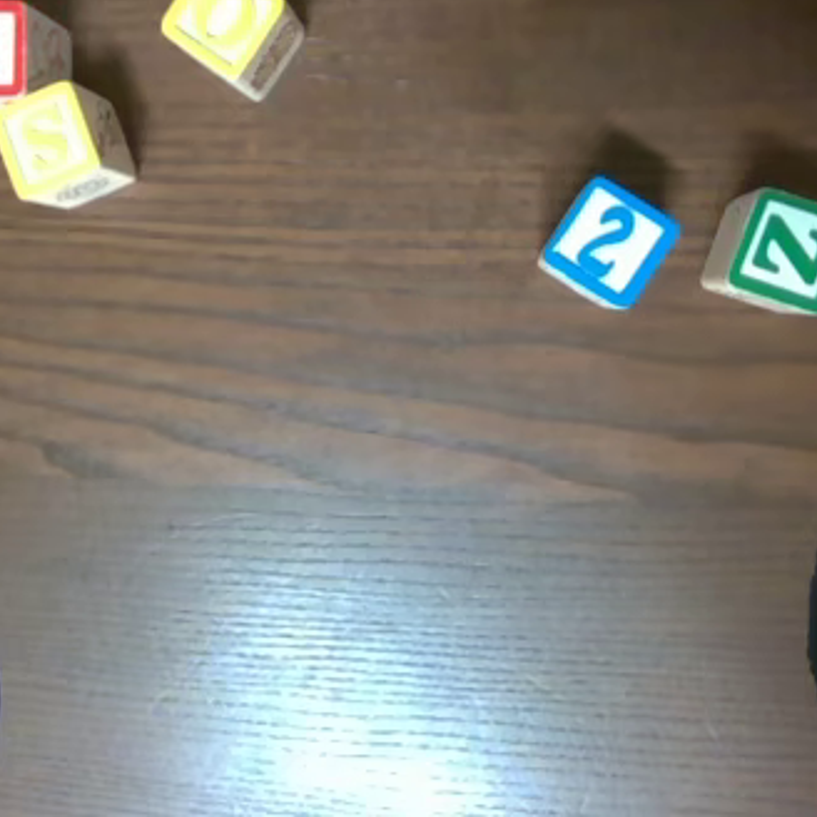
Which word wrongly describes where the yellow-topped cube seen at (232, 23) is relative to the red-lettered cube seen at (1, 43), left or right? Left.
Would moving the gripper right in the camera's view bring it closer to the yellow-topped cube seen at (232, 23)? No.
Were the red-lettered cube seen at (1, 43) dragged directly away from the gripper, would it drift left or right in this view? Left.
